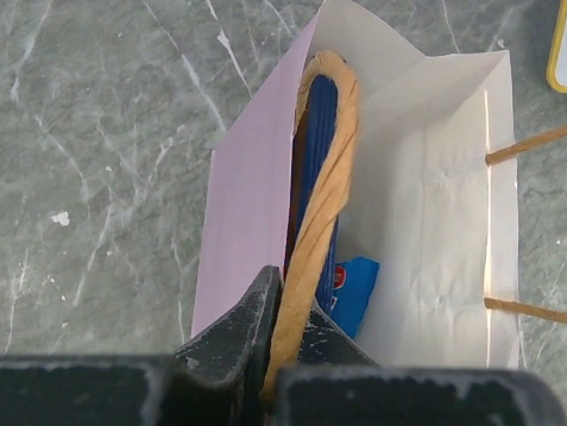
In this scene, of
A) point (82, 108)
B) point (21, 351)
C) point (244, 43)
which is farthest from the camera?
point (244, 43)

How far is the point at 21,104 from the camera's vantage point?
0.391 meters

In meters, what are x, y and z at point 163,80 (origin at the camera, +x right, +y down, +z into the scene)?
(-0.103, -0.114, 0.409)

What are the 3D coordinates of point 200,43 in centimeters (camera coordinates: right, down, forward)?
(-7.4, -15.1, 42.1)

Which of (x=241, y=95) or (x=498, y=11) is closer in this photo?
(x=241, y=95)

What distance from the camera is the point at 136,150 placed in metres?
0.392

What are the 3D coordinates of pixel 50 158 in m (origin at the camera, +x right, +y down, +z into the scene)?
(-0.187, -0.043, 0.383)

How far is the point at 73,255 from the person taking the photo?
0.367 m

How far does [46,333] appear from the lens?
35.2cm

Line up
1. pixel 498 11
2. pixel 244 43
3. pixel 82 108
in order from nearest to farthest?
pixel 82 108 < pixel 244 43 < pixel 498 11

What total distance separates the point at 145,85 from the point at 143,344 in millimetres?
216

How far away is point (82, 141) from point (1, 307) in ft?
0.467

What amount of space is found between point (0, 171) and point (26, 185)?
23 millimetres

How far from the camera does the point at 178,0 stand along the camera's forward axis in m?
0.429

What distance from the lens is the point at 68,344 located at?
352mm

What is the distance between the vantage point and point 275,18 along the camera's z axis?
0.436m

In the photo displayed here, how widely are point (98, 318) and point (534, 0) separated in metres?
0.518

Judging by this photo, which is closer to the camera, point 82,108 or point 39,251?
point 39,251

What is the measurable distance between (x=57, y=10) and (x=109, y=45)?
5.5 centimetres

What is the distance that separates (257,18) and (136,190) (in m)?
0.194

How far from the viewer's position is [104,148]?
39.0 centimetres

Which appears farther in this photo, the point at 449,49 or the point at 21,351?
the point at 449,49

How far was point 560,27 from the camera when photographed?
1.319 feet
